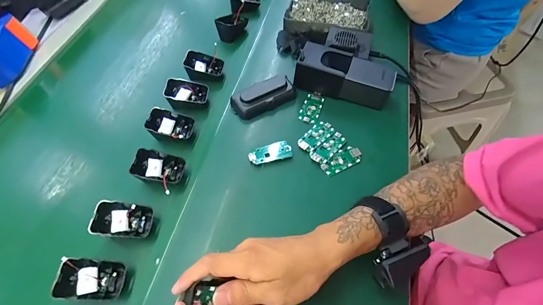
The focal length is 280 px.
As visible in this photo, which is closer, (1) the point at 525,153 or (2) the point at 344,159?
(1) the point at 525,153

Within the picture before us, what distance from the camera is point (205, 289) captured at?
26.5 cm

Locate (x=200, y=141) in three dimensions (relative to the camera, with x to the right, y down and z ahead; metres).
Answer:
(-0.117, -0.018, 0.465)

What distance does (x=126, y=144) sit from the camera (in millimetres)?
500

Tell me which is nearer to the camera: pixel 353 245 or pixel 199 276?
pixel 199 276

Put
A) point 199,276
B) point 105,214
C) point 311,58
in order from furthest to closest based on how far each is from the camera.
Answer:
1. point 311,58
2. point 105,214
3. point 199,276

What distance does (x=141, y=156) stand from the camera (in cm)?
40.2

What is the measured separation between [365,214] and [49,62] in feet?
2.36

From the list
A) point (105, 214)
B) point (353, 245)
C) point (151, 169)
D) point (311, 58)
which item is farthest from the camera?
point (311, 58)

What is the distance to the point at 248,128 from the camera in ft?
1.49

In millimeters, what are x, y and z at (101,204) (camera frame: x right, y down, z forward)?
(-218, 67, 364)

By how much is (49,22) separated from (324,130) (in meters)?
0.67

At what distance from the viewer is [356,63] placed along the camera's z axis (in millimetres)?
463

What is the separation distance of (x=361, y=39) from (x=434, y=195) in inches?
12.21

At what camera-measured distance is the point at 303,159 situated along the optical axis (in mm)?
422

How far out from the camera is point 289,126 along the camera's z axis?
0.46 meters

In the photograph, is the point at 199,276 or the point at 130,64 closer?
the point at 199,276

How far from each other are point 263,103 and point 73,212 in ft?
1.21

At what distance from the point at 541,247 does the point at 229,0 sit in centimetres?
65.1

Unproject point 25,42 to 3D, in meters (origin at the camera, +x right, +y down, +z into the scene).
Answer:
(-0.496, -0.223, 0.573)

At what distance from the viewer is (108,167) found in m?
0.49

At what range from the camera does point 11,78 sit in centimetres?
54.7

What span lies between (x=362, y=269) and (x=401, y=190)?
0.342ft
